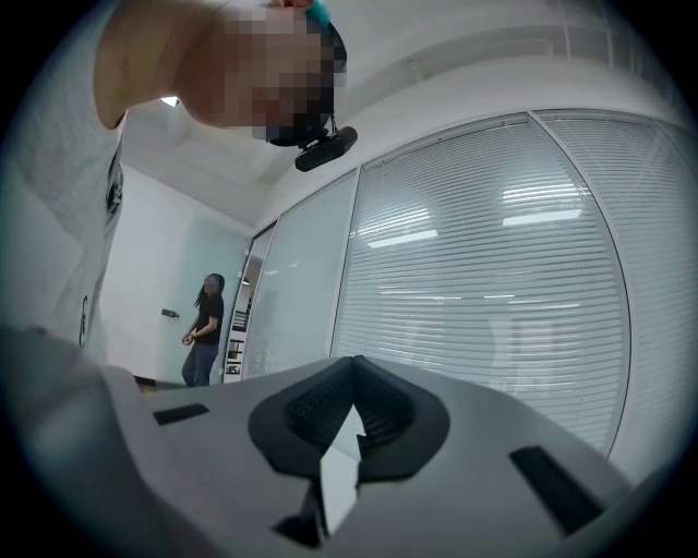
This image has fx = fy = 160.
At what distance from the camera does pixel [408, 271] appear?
0.613 m
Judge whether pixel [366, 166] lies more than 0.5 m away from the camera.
yes
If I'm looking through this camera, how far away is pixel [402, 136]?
0.818 m
